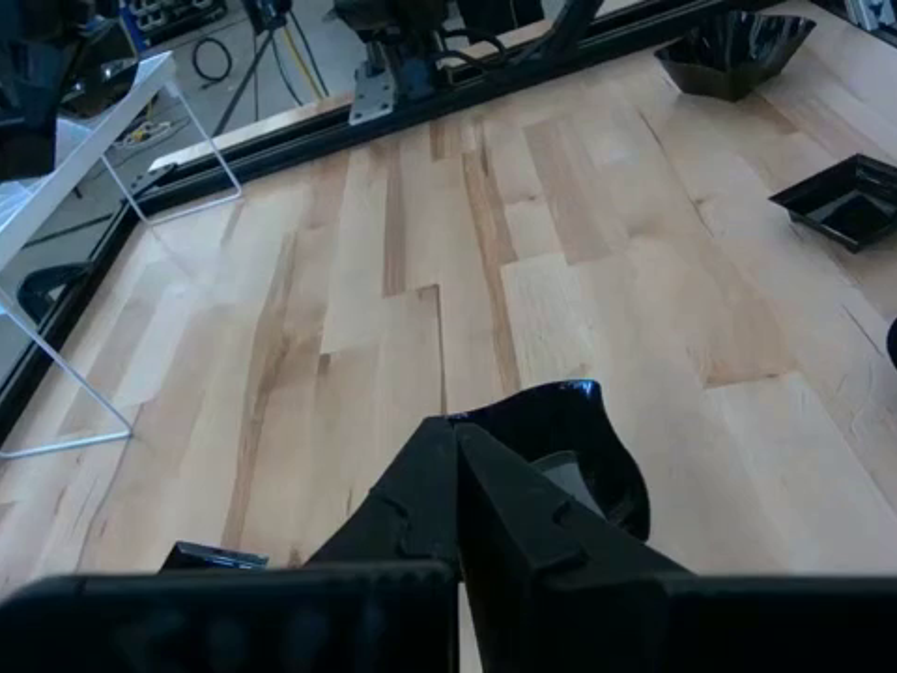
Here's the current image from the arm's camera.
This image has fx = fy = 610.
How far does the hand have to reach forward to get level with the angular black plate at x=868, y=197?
26.2 cm
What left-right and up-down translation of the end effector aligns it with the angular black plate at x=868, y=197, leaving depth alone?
Right 25.9 cm, up 1.5 cm
